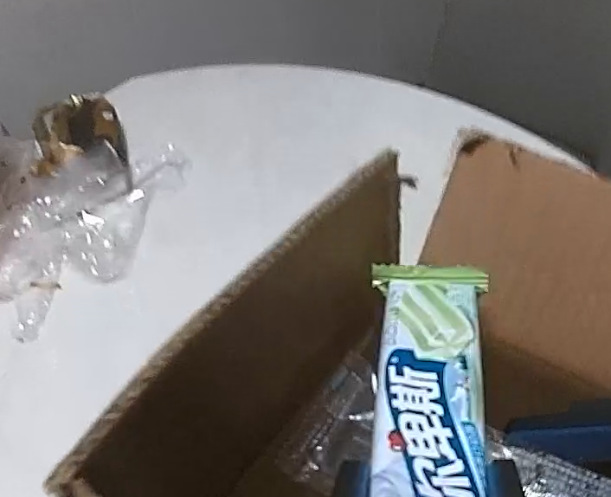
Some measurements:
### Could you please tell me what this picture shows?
A wrapped candy or snack with a green end is held over an open cardboard box, with crumpled clear plastic lying on a white surface nearby.

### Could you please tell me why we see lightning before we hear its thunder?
Light travels much faster than sound.

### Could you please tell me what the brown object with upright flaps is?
An open cardboard box

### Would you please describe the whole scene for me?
An open brown cardboard box sits in front of a white surface with a curved edge, and a green, white and blue packet is held above it. Some clear plastic is inside the box, and more crumpled clear plastic lies on the left beside a shiny dark and gold item. The background is plain grey.

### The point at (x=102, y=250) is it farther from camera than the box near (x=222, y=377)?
Yes

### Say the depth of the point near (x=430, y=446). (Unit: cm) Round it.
Around 11cm

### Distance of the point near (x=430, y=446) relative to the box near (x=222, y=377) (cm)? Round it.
Around 6cm

